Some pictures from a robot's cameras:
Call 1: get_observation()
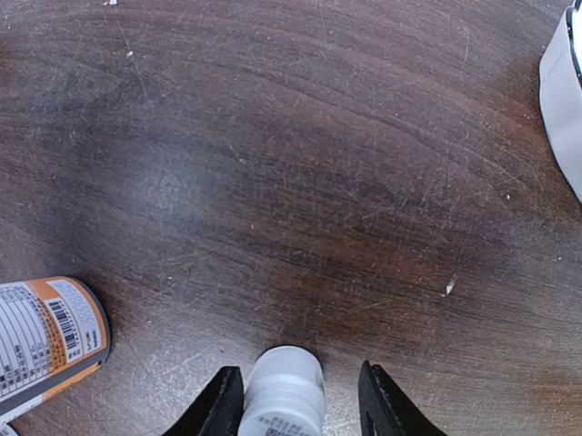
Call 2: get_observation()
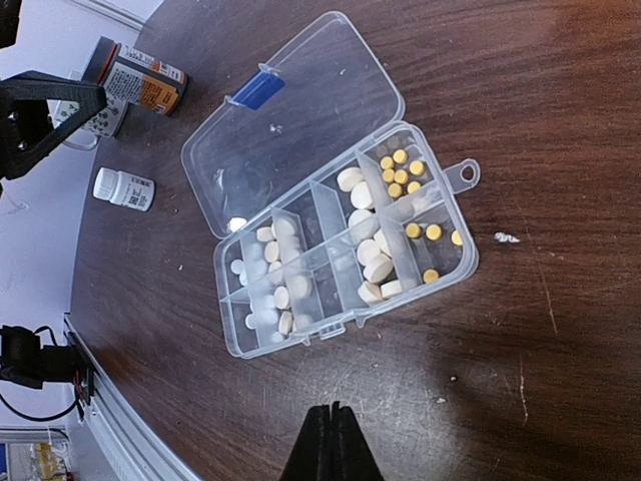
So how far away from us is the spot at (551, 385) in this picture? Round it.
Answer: I'd estimate 9 centimeters.
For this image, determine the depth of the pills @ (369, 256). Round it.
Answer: 13 centimeters.
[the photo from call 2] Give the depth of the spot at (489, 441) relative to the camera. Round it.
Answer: 10 centimeters or so.
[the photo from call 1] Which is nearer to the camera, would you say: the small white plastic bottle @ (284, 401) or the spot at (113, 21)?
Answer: Should be the small white plastic bottle @ (284, 401).
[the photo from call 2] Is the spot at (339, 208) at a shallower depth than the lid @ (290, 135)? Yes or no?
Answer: Yes
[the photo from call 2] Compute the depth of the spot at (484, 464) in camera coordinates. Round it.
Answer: Estimated at 10 centimeters.
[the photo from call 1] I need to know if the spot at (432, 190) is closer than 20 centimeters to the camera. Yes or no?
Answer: Yes
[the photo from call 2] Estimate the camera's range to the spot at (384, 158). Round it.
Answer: 14 centimeters.
